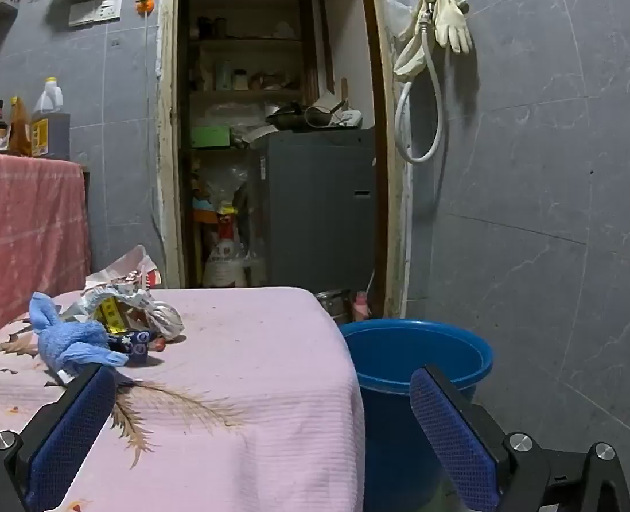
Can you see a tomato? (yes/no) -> no
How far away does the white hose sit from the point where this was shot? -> 951 mm
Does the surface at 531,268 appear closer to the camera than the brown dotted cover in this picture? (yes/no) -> no brown dotted cover in view
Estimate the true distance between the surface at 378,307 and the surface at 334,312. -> 164 mm
